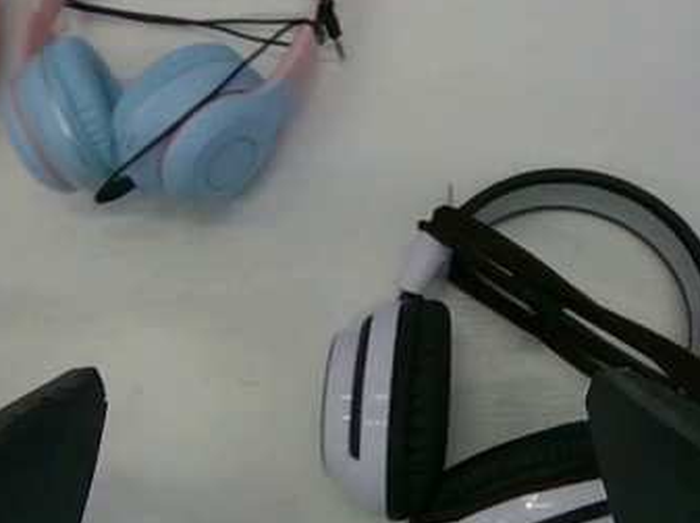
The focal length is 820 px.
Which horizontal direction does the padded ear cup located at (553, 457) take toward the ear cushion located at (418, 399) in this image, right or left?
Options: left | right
left
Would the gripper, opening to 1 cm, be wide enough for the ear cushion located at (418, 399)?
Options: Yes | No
No
